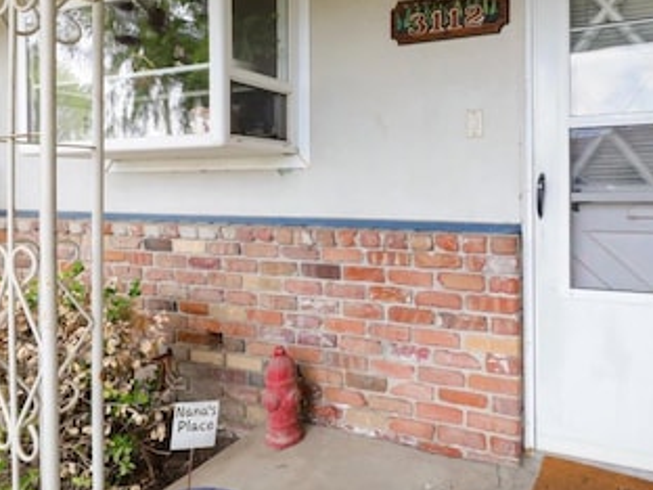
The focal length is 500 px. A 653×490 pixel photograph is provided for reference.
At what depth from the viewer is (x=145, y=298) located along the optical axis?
10.2 ft

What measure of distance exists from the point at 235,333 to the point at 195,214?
671mm

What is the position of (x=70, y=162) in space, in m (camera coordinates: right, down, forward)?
(-1.48, -0.54, 3.46)

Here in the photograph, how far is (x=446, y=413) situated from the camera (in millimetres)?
2181

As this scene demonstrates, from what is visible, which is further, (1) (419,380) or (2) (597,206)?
(1) (419,380)

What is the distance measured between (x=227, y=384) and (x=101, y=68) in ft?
5.71

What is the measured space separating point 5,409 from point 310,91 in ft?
5.20

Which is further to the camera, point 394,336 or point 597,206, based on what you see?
point 394,336

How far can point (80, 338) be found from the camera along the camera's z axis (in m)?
1.68

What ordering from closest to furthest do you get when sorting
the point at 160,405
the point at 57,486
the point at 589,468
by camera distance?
the point at 57,486, the point at 589,468, the point at 160,405

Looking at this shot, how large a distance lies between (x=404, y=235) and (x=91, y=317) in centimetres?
117

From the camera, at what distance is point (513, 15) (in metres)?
1.82

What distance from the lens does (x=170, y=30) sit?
246cm

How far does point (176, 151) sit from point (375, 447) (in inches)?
64.5

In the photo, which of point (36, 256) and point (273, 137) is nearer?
point (36, 256)

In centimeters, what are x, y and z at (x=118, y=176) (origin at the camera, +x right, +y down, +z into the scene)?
(-112, -42, 320)

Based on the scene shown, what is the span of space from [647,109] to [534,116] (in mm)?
435

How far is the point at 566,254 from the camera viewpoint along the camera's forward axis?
1861mm

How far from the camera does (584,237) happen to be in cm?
183

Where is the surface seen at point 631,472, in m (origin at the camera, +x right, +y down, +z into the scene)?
(1.21, 0.90, 1.84)

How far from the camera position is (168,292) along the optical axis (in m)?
3.02

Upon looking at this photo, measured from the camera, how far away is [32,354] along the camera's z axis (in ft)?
6.99

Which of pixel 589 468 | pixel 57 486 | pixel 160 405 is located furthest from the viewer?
pixel 160 405
